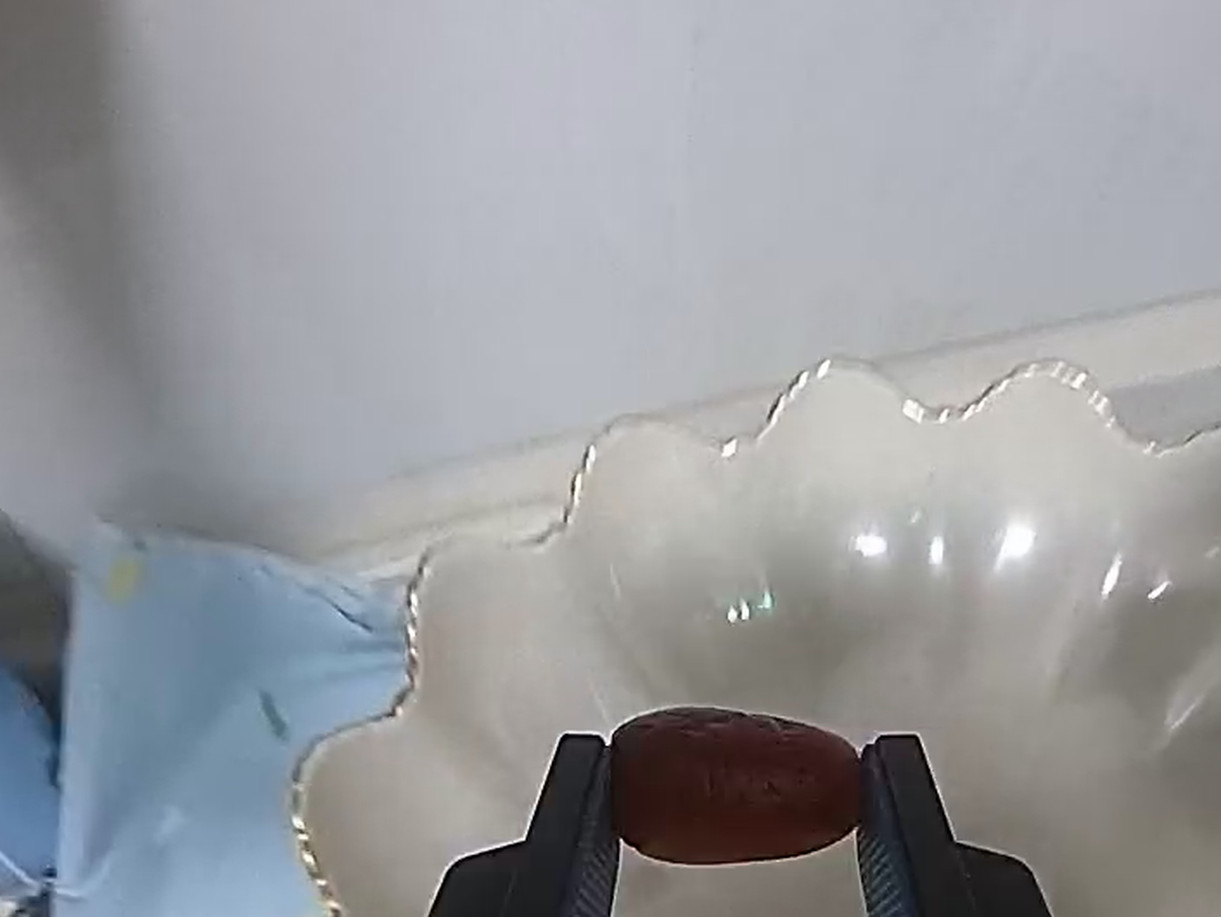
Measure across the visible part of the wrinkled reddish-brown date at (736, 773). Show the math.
Physical size: about 1.8 cm
Opposite edges: (736, 711), (736, 865)
Size in the image = 865 - 711 = 154 px
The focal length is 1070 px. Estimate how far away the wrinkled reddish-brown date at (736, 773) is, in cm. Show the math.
Distance = focal length * physical size / size in the image = 1070 * 1.8 / 154 = 12.5 cm
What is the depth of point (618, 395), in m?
0.298
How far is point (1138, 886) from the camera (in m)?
0.244
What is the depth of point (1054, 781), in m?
0.267
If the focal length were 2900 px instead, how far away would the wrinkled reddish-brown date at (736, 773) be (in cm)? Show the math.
Distance = focal length * physical size / size in the image = 2900 * 1.8 / 154 = 33.9 cm
